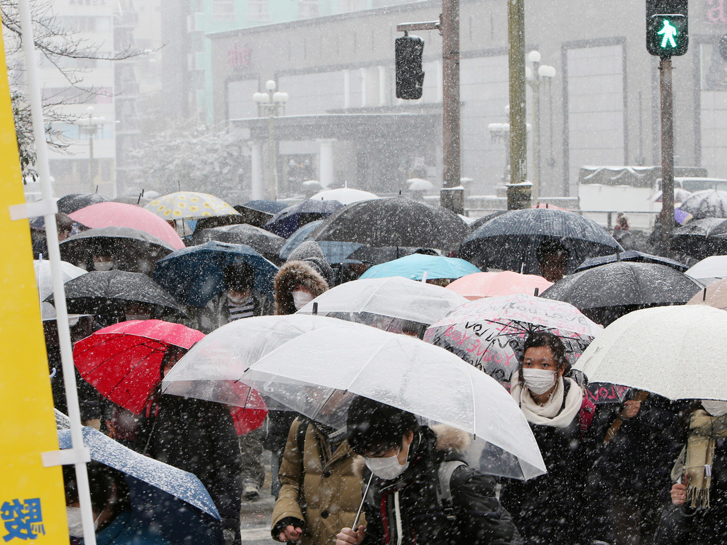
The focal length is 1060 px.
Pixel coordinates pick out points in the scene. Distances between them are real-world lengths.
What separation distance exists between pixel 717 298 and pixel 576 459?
55.0 inches

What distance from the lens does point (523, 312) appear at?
554 cm

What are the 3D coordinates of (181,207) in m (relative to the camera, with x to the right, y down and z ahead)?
(-2.32, -0.83, 13.47)

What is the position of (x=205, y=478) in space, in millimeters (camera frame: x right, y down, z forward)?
(-799, 1045, 5370)

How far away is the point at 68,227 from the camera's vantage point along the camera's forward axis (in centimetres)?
1087

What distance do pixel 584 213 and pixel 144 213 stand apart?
24.4 m

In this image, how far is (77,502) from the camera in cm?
350

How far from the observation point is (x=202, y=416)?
5427 millimetres

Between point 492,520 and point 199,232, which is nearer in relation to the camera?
point 492,520

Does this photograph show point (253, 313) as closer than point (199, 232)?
Yes

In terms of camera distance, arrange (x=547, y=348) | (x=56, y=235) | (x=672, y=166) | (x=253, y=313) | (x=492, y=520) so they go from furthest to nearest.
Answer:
(x=672, y=166)
(x=253, y=313)
(x=547, y=348)
(x=492, y=520)
(x=56, y=235)

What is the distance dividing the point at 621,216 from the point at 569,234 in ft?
27.4

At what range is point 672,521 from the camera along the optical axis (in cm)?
480

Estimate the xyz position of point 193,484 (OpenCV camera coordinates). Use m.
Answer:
(-0.60, 0.75, 3.72)

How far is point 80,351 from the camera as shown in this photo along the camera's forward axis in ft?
19.4

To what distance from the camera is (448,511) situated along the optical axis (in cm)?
345

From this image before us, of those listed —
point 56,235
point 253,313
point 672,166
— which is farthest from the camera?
point 672,166

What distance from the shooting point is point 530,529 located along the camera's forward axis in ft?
17.2

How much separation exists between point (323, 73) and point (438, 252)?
56407 mm

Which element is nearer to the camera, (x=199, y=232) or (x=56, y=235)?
(x=56, y=235)

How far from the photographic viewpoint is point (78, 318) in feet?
21.7

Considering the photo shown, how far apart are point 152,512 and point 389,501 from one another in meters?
0.78

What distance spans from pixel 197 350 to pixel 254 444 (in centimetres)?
314
